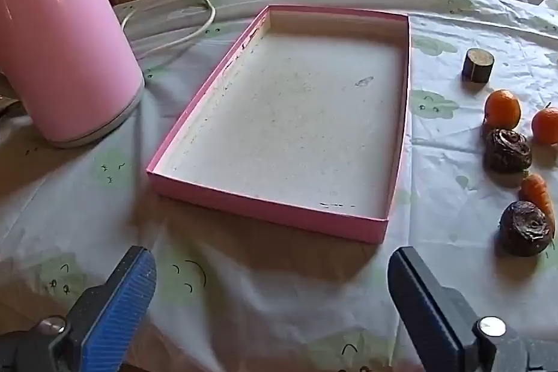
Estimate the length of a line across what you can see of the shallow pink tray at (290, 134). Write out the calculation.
Real span ≈ 19.7 cm
Edge pixels: (198, 90), (403, 132)
Span in the image = √((403 - 198)² + (132 - 90)²) = 209 px
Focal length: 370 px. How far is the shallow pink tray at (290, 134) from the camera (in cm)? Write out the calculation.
Depth = focal length · real span / span in the image = 370 · 19.7 / 209 = 34.9 cm
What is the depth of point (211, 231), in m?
0.272
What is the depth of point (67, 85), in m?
0.325
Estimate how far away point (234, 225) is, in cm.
27.3
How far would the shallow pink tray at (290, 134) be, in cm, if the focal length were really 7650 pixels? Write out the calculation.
Depth = focal length · real span / span in the image = 7650 · 19.7 / 209 = 721.1 cm
